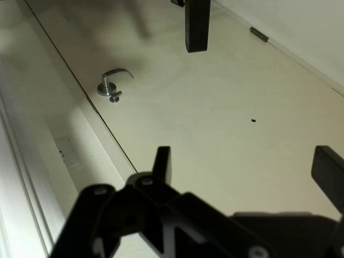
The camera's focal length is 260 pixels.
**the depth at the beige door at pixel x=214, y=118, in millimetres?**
962 mm

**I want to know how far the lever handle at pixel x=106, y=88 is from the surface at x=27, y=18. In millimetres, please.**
658 mm

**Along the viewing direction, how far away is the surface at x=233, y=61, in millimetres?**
1214 mm

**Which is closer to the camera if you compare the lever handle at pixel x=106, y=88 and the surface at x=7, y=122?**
the surface at x=7, y=122

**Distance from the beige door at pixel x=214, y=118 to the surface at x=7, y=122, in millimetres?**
699 mm

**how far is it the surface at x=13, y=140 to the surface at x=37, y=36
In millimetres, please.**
1039 mm

